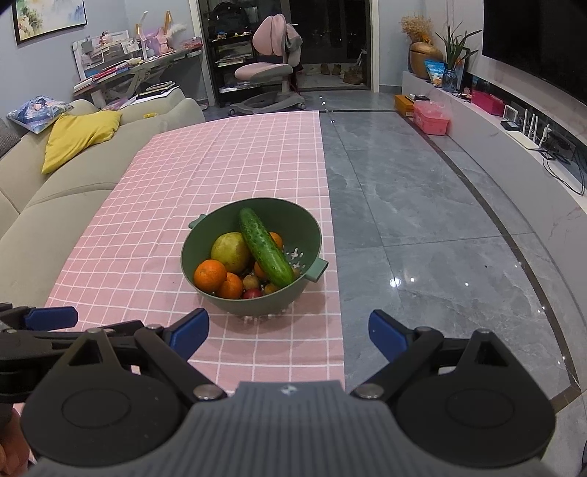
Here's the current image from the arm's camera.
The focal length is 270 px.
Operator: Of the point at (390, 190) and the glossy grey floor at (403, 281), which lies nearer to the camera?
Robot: glossy grey floor at (403, 281)
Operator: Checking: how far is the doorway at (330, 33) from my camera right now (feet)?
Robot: 9.5
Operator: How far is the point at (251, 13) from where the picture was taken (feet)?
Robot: 6.4
